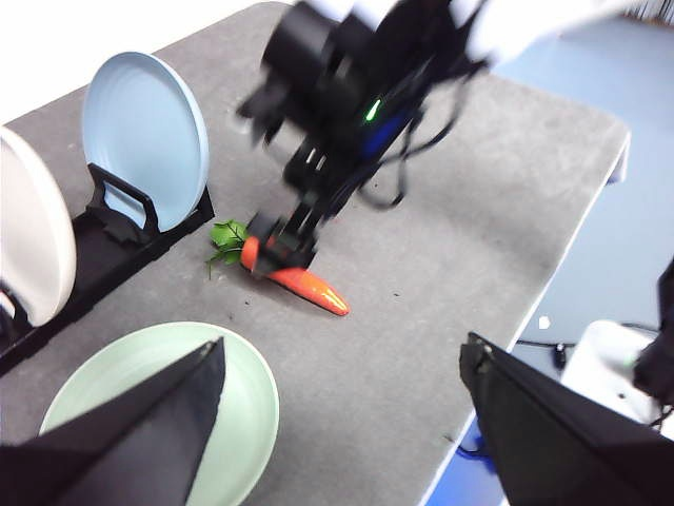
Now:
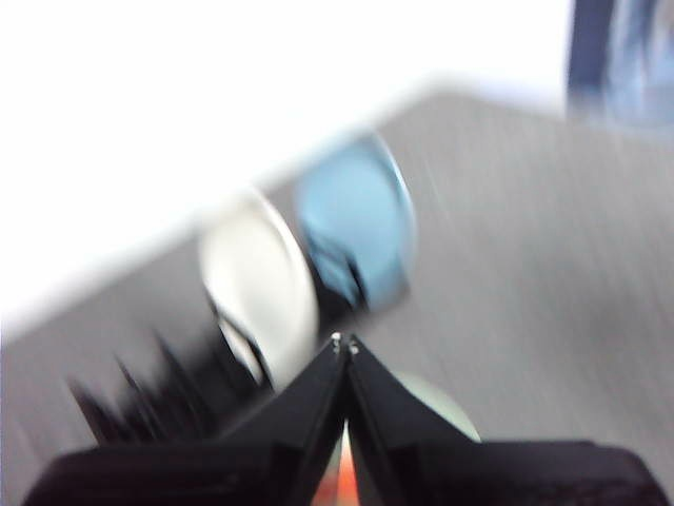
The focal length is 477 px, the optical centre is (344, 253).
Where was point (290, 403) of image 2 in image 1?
on the gripper
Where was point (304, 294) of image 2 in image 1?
[49, 203]
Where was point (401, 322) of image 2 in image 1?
[200, 232]
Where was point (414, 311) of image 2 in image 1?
[215, 219]
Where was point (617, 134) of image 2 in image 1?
hidden
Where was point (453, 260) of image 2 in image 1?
[261, 163]
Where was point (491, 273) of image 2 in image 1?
hidden
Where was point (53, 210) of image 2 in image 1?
out of view
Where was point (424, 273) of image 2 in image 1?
[229, 177]
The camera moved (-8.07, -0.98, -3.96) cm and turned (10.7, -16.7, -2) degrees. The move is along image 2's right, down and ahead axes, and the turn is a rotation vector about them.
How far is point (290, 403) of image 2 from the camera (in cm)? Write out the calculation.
In image 1: it moves with the camera, so can't triangulate
Depth ≈ 9.2 cm
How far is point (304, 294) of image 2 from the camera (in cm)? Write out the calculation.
In image 1: (49, 203)
Lens distortion: small
Without the rotation = (49, 203) rotated by (-10.7, 16.7, 2) degrees = (217, 287)
Shift in x = 217 − 304 = -87 px
Pixels from centre = 217 − 344 = -127 px
Depth = (focal length × move right − pixels from centre × move ahead) ÷ shift = (477 × (-8.07) − (-127) × (-3.96)) ÷ (-87) = (-3849.39 − 502.92) ÷ (-87) = -4352.31 ÷ (-87) = 50.0 cm
